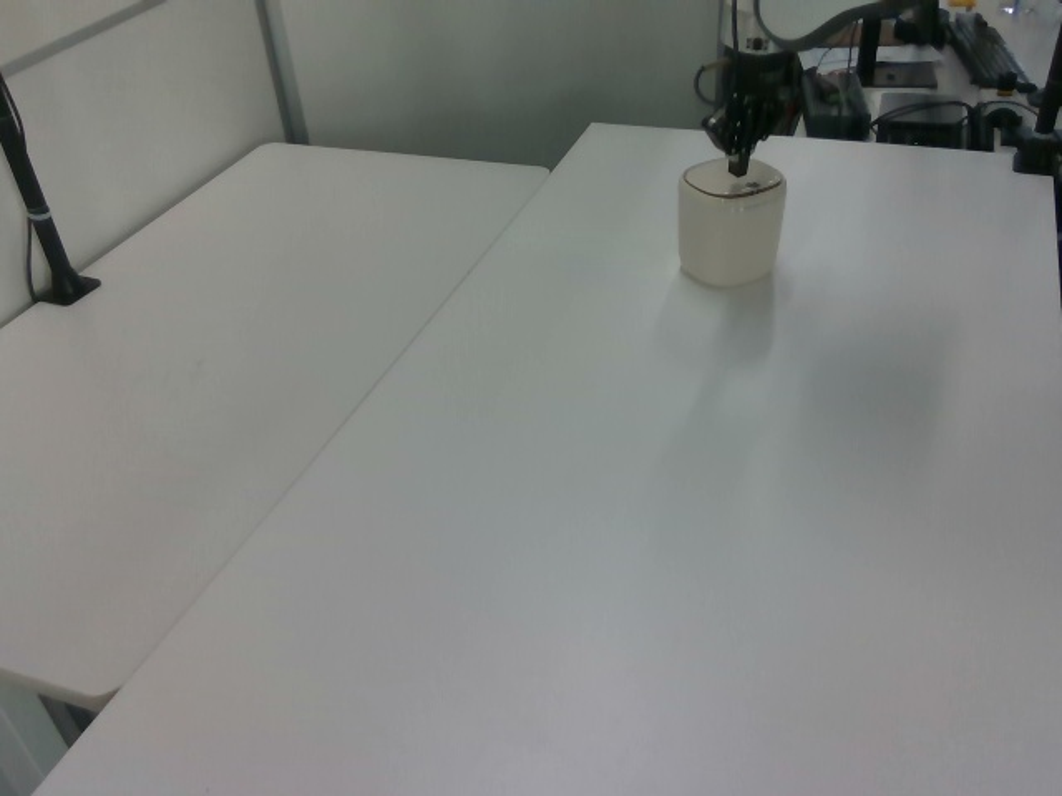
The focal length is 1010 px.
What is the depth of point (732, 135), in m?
1.287
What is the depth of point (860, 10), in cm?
98.5
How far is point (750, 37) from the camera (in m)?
1.155
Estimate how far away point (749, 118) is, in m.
1.244
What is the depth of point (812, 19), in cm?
100.8
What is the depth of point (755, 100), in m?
1.244
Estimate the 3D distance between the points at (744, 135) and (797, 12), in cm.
25.9
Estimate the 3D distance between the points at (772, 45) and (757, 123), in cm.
12.2
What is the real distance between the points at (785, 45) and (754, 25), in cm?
10.6
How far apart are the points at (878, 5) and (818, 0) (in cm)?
5.7
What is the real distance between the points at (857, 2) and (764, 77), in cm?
21.5
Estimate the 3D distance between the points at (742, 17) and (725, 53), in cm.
6.2
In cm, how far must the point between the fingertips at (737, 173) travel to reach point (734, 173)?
1.7
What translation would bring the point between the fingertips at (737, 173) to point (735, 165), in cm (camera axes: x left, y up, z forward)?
0.7, 0.6, -2.2
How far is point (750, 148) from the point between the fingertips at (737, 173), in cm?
4.3
